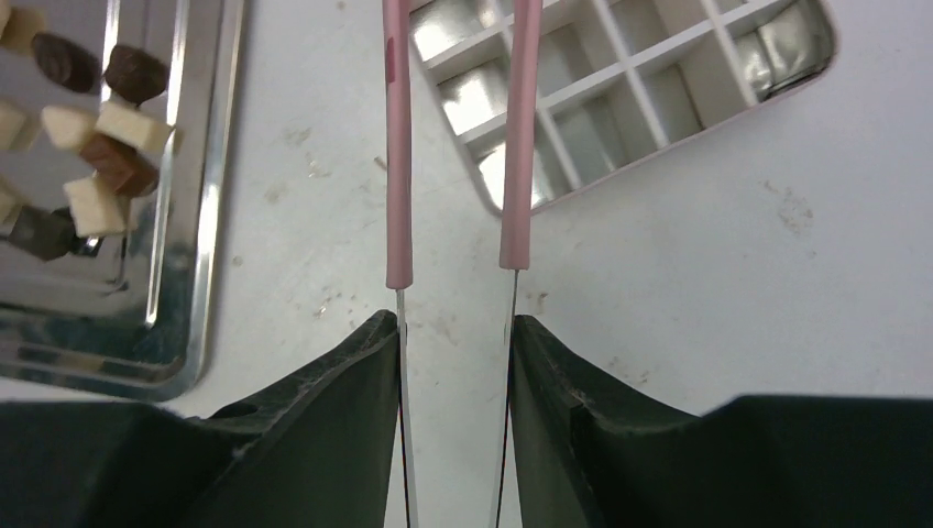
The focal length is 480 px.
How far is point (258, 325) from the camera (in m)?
0.302
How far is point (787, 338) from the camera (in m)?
0.285
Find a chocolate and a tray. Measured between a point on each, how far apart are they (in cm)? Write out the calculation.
Chocolate: pixel (138, 72), depth: about 27.9 cm
Tray: pixel (105, 312), depth: about 30.6 cm
Offset across the image: about 15.1 cm
Depth offset = 30.6 - 27.9 = 2.7 cm
Distance = sqrt(offset across the image^2 + depth offset^2) = sqrt(15.1^2 + 2.7^2) = 15.3 cm
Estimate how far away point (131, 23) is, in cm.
29.1
